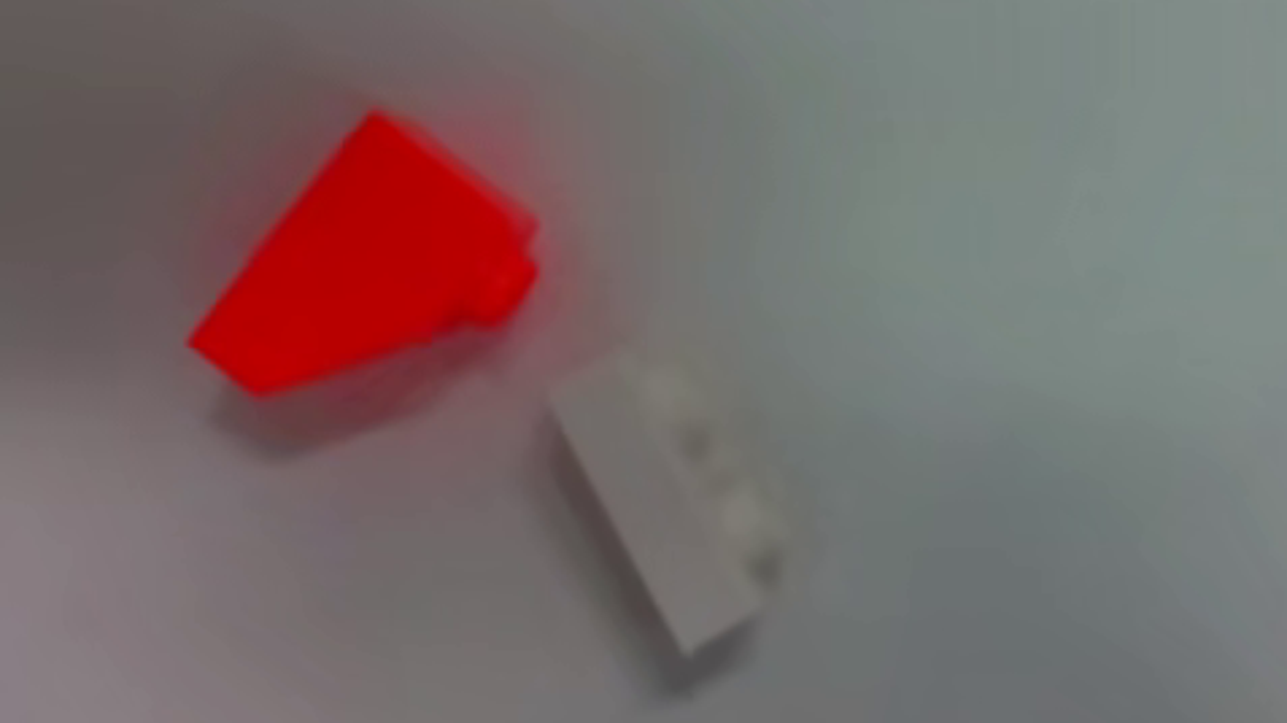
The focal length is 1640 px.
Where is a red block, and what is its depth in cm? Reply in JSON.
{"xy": [365, 254], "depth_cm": 17.3}
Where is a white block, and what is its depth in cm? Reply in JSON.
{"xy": [678, 503], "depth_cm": 17.3}
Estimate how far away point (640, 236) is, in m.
0.186
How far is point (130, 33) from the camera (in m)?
0.187
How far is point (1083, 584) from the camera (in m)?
0.185
